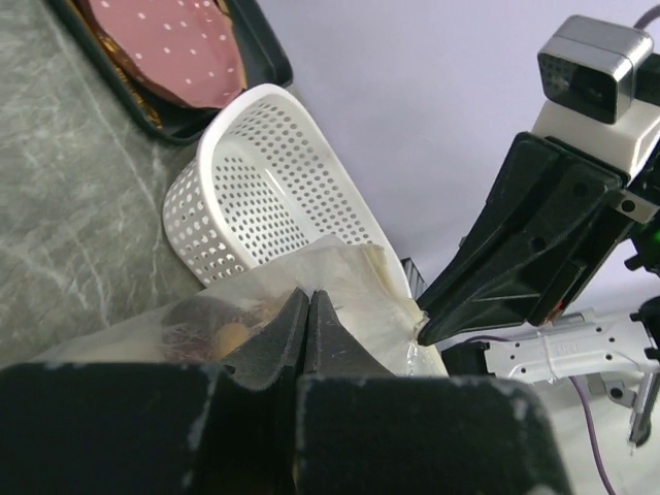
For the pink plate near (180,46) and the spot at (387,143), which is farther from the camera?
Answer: It would be the spot at (387,143).
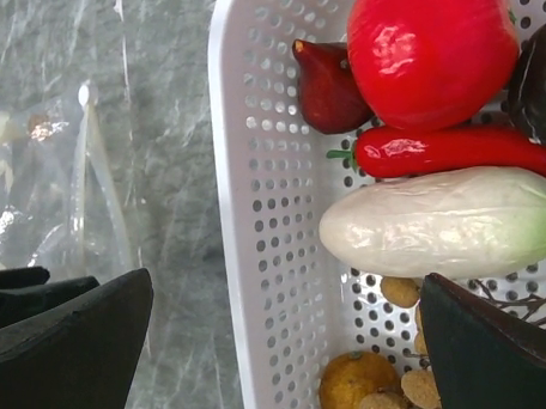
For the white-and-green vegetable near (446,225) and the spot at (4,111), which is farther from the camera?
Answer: It would be the spot at (4,111).
